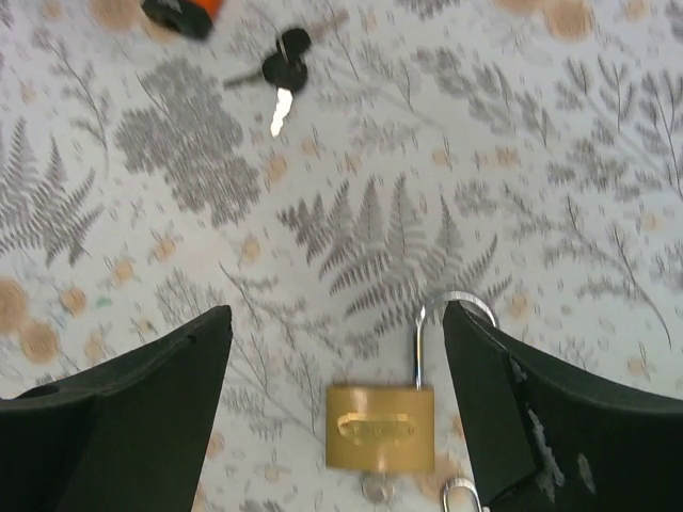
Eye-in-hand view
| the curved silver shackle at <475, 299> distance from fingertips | 0.146 m. |
